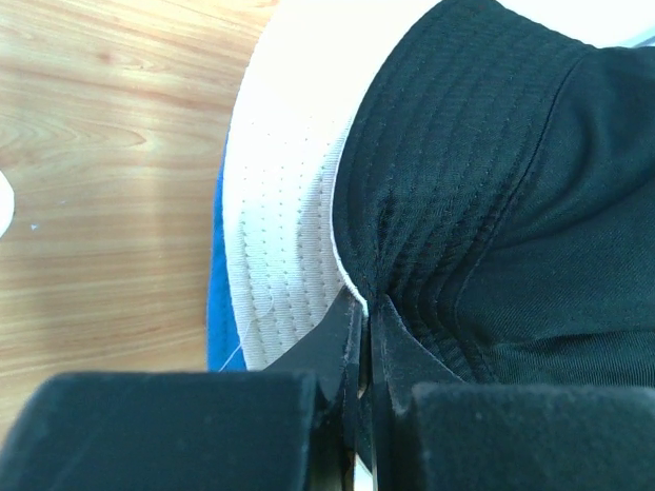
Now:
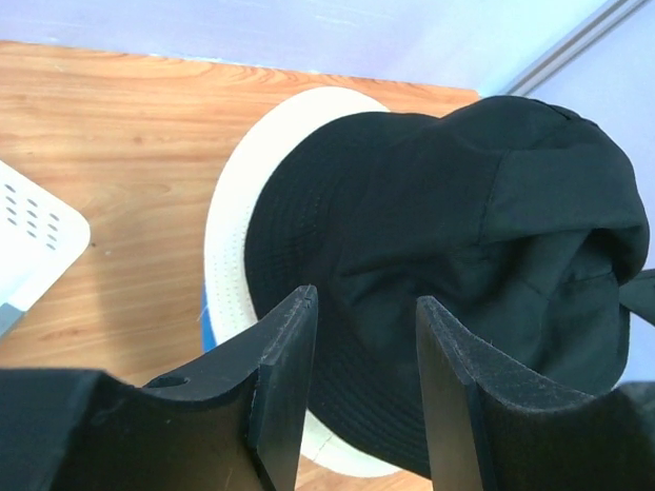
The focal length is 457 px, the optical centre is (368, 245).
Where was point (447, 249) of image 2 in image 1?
moved
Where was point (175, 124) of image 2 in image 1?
[162, 47]
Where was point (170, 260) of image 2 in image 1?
[132, 250]
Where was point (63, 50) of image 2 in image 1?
out of view
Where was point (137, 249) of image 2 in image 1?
[83, 226]
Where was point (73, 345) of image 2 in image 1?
out of view
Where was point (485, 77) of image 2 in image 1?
hidden
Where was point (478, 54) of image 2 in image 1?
hidden
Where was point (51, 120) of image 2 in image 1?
out of view
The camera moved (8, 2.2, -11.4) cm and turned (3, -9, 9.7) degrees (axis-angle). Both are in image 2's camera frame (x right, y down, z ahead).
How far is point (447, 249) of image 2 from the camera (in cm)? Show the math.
Match in image 1: it moved, so can't triangulate
Depth by eye ~ 18.5 cm
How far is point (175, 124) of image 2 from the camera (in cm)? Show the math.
Match in image 1: (162, 47)
Lens distortion: small
With the camera's turn undone = (162, 47) rotated by (-3, 9, -9.7) degrees = (220, 114)
Disparity in x = 220 - 175 = 45 px
Pixels from centre = 220 - 368 = -148 px
Depth = (focal length * move right - pixels from centre * move ahead) / disparity = (457 * 8 - (-148) * (-11.4)) / 45 = (3656 - 1687.2) / 45 = 1968.8 / 45 = 43.8 cm
